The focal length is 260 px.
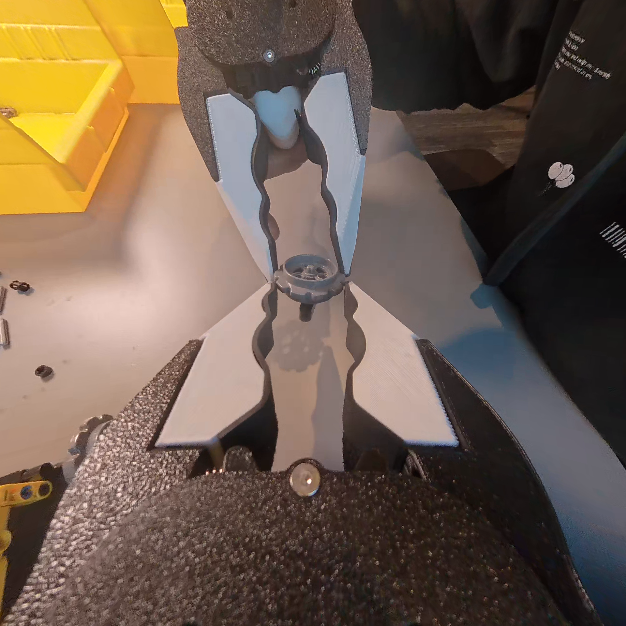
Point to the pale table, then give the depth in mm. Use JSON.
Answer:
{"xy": [101, 271], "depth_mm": 219}

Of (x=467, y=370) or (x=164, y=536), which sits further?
(x=467, y=370)

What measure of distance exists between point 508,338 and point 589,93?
16.3 centimetres

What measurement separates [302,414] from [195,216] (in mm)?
212

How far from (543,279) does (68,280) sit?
371 millimetres

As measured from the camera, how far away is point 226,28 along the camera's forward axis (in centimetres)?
12.5

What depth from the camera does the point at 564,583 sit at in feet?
0.141

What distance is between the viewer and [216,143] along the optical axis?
0.449ft

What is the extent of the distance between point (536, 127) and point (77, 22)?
45.0cm

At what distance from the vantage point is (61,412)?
164 mm

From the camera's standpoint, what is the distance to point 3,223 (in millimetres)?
239

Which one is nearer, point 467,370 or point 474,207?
point 467,370

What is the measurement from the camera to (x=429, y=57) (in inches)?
10.22

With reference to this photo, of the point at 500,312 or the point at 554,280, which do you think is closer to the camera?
the point at 554,280

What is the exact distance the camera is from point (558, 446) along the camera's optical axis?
0.552 feet

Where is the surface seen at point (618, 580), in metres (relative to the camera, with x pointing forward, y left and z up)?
(0.137, -0.160, -0.140)

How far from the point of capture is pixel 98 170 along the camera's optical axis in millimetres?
267

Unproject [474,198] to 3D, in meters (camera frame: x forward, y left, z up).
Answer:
(0.292, -0.180, 0.128)
